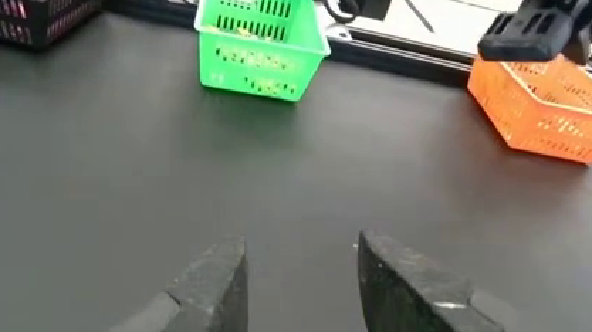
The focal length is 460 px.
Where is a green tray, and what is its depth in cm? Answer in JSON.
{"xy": [261, 61], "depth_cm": 38.6}
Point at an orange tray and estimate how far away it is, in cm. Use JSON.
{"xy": [561, 118], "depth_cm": 40.1}
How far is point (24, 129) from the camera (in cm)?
30.9
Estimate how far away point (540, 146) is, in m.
0.425
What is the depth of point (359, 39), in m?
0.554
